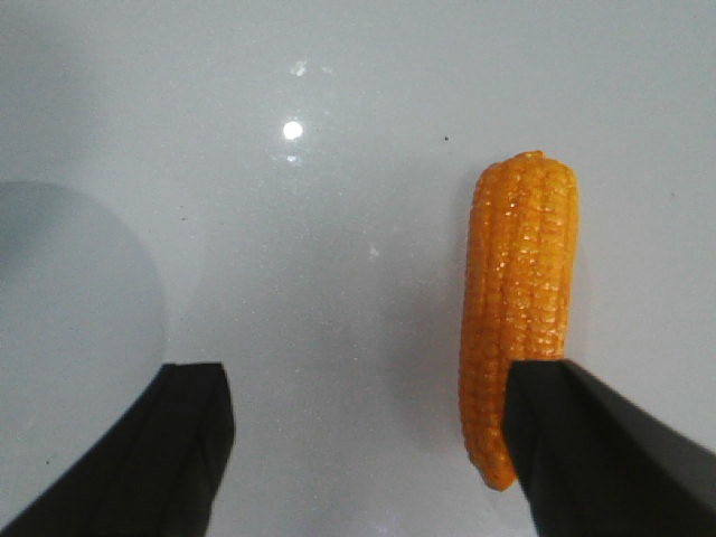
the spot at (432, 18) behind the spot at (537, 432) (depth) ... 212 mm.
range to the spot at (425, 96) ... 291 mm.
depth reading for the spot at (702, 503) ... 66 mm.
camera-to-spot at (149, 350) distance ... 267 mm.
the spot at (537, 432) → the spot at (432, 18) length ... 266 mm.
the spot at (589, 28) depth value ... 293 mm.
